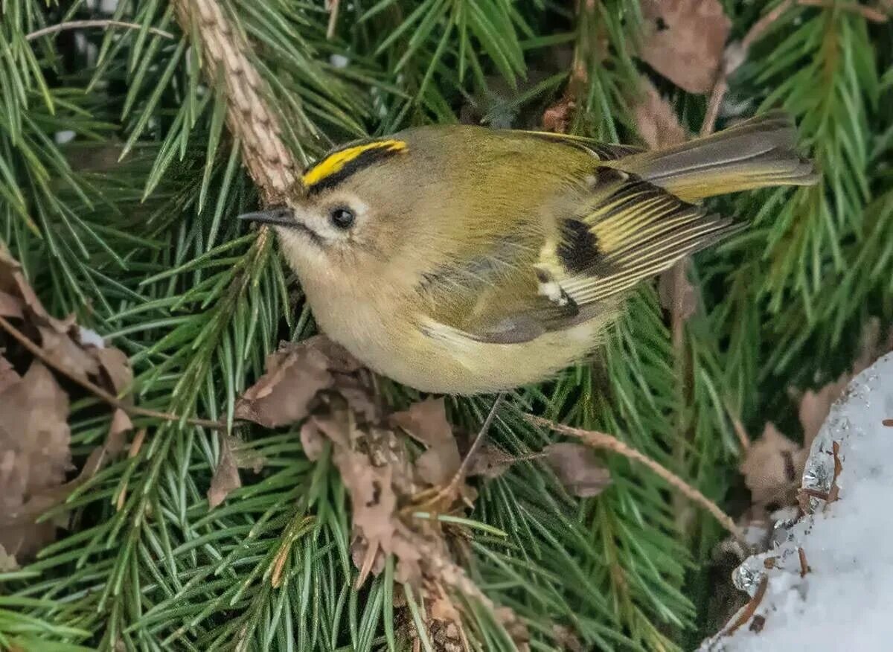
Input: width of the small olive-green bird at (505, 242), in mm? Answer in JSON.
Output: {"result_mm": 41}
Input: Between the small olive-green bird at (505, 242) and the brown twig at (648, 463), what's the distance, in mm? Answer in JSON.
Output: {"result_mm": 43}
Input: Estimate depth: the small olive-green bird at (505, 242). Report lengths in mm. Answer in JSON.
Output: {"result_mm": 195}
